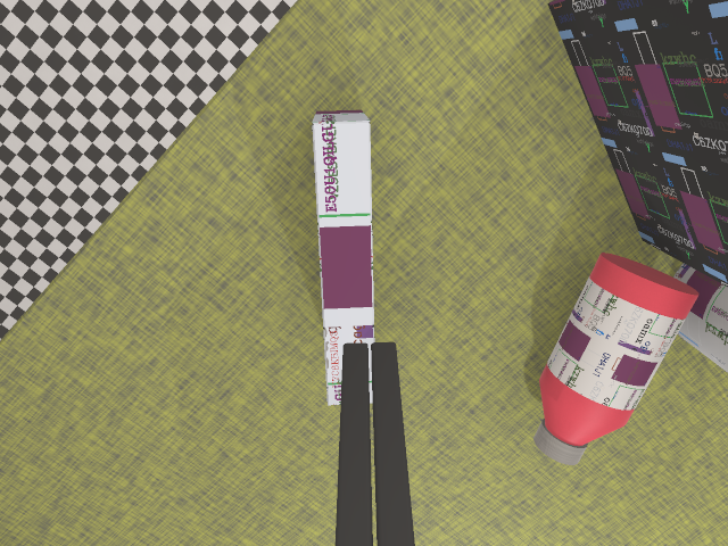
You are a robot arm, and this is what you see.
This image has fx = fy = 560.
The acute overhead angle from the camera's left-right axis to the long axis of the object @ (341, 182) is 89°.
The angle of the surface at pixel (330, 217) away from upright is 90°.
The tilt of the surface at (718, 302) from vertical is 0°.
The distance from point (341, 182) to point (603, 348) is 18 cm.
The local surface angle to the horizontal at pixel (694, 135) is 90°.
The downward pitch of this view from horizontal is 70°.
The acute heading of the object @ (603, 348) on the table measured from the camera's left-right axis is 72°.
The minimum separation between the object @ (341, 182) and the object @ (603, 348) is 11 cm.
